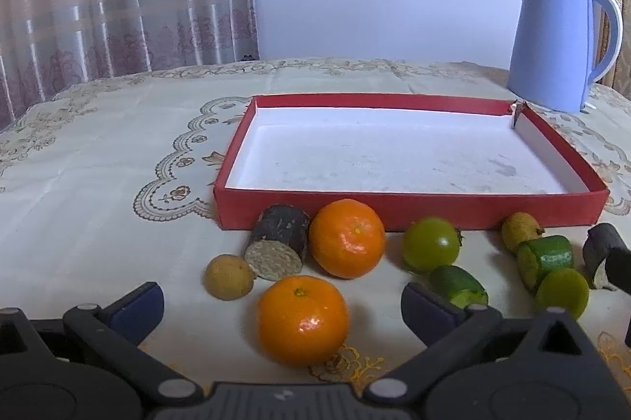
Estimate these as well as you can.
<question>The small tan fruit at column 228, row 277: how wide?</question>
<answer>2.7 cm</answer>
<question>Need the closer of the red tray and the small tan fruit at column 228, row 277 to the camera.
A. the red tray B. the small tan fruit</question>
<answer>B</answer>
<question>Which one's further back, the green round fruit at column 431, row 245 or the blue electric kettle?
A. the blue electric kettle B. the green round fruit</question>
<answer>A</answer>
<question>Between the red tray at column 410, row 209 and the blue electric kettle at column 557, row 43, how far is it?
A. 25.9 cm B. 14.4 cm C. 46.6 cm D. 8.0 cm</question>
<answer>C</answer>
